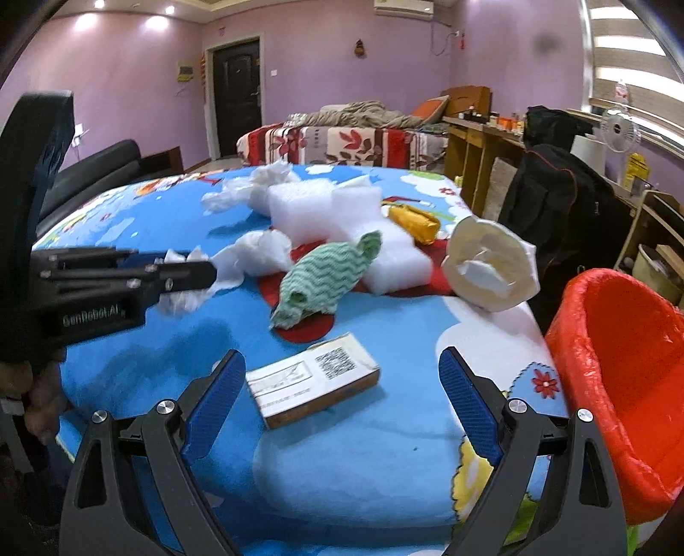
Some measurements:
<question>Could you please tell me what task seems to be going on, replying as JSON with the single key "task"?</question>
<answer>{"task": "apparently clearing assorted items off a table, perhaps into a nearby bin"}</answer>
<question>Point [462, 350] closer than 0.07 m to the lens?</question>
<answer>No</answer>
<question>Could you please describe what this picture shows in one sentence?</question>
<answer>A wide-angle view from a gripper shows a bright, cartoon-patterned surface holding a small box and a pile of crumpled and white items, with a red-lined bin beside it in a room with lilac walls.</answer>
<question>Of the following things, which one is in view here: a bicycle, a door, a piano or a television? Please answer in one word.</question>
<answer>Door</answer>
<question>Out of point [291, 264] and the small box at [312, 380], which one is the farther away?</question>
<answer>Point [291, 264]</answer>
